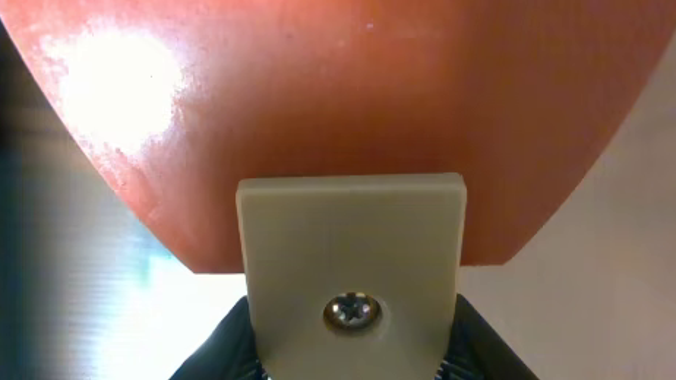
(1) What distance is point (x=111, y=260) from the camera at in mm? No need to be exact. Reply in plain English.
Solution: Measured from the camera, point (x=111, y=260) is 266 mm away.
(2) Along the camera's viewing axis, how much farther is point (x=155, y=345) than point (x=258, y=329) in mm? No need to be exact. Reply in plain English.
Solution: Behind point (x=258, y=329), at a greater camera distance, sits point (x=155, y=345), by 193 mm.
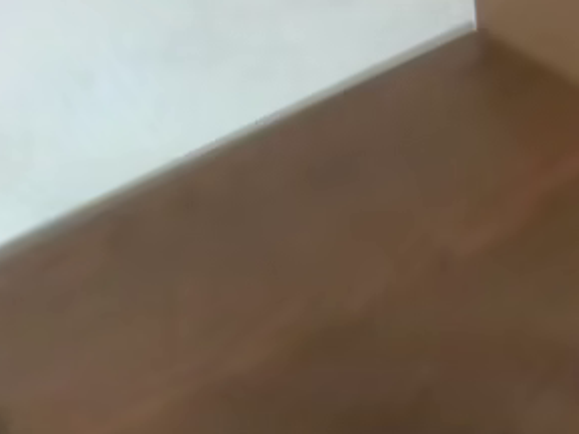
(3) What distance is point (x=358, y=298) from the camera at in mm? No need to be exact. Reply in plain English.
Solution: Measured from the camera, point (x=358, y=298) is 594 mm away.
(4) Along the camera's viewing axis, how much farther is point (x=226, y=213) than point (x=549, y=324) in mm? No need to be exact. Reply in plain English.
Solution: Behind point (x=549, y=324), at a greater camera distance, sits point (x=226, y=213), by 229 mm.
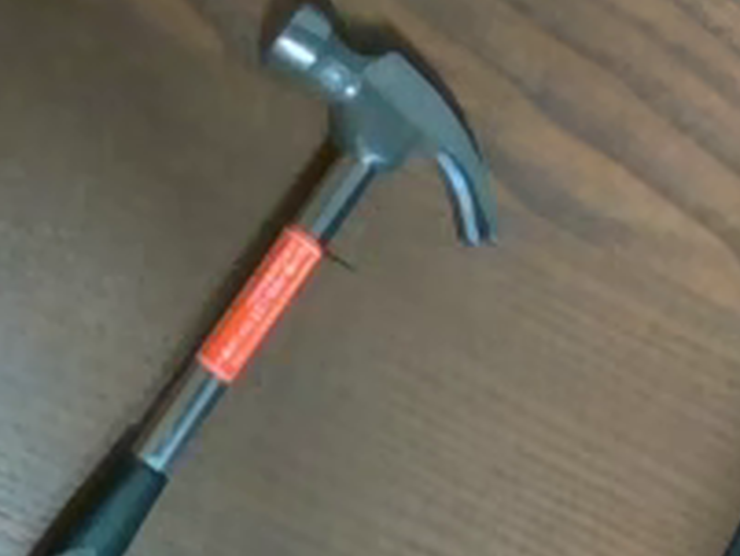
(5) What distance is point (x=101, y=20) from the camera at in mm? No need to be exact. Reply in plain English.
Solution: Measured from the camera, point (x=101, y=20) is 253 mm away.
